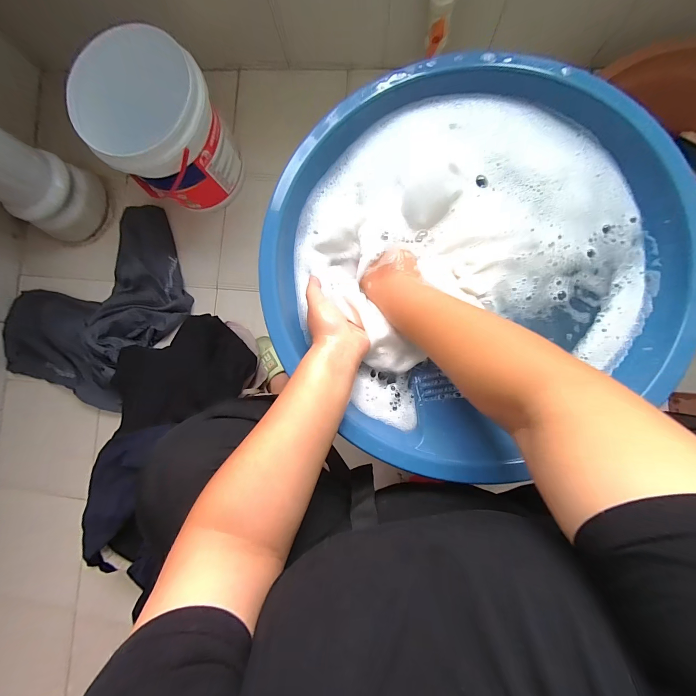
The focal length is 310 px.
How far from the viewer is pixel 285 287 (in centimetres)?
38.7

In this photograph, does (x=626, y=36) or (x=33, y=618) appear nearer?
(x=626, y=36)

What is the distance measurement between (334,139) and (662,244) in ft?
1.347

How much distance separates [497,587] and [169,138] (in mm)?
827

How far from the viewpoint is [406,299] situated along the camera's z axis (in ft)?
1.149

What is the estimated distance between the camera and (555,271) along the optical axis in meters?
0.376

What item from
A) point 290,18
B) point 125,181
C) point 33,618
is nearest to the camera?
point 290,18

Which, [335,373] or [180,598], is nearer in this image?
[180,598]

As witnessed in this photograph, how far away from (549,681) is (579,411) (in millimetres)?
140

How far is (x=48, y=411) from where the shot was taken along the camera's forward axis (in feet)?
3.245

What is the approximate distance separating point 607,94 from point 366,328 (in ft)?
1.272

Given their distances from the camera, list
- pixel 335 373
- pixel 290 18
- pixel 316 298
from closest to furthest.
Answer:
pixel 335 373, pixel 316 298, pixel 290 18

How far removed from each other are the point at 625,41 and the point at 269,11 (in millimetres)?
798

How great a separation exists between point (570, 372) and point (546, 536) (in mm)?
115

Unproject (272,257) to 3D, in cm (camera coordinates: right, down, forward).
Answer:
(-9.3, -11.2, 37.6)

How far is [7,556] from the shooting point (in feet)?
2.975

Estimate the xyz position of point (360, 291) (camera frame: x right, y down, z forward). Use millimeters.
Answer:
(17, -76, 414)

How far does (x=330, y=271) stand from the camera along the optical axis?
0.419 m

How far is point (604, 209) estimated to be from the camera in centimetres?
37.5

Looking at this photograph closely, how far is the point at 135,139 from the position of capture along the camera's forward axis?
2.088ft

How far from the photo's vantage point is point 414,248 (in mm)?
400

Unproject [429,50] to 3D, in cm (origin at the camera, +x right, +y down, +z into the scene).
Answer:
(17.5, -64.0, 65.7)

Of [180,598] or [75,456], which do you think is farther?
[75,456]
